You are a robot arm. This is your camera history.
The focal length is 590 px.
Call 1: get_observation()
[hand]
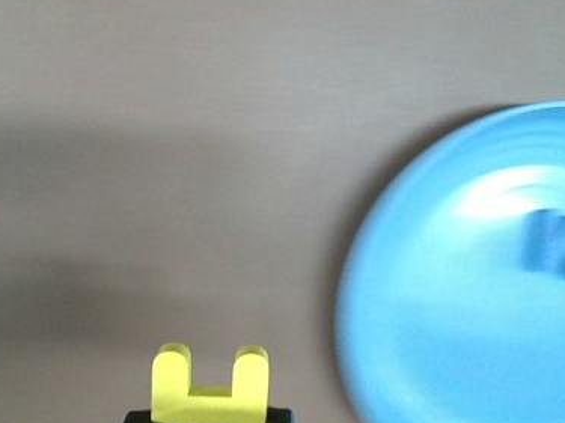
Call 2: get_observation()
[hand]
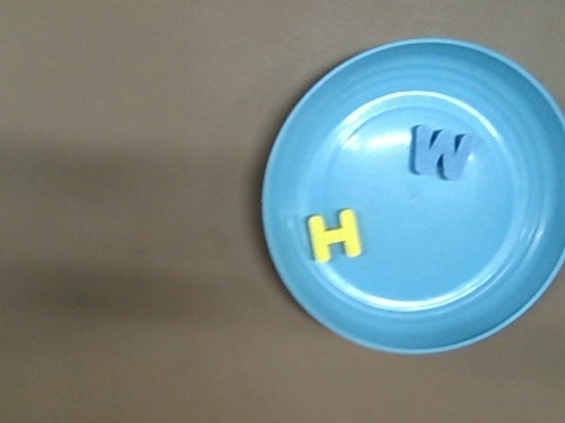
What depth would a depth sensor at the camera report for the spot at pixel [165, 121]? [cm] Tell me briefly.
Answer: It's 37.6 cm away.
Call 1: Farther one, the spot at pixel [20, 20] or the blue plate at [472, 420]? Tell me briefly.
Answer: The blue plate at [472, 420], I'd say.
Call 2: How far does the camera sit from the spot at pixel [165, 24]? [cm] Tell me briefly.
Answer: The depth is 36.8 cm.
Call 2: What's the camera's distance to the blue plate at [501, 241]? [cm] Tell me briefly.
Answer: 39.3 cm.
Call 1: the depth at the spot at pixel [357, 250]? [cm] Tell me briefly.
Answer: Roughly 26.5 cm from the viewpoint.
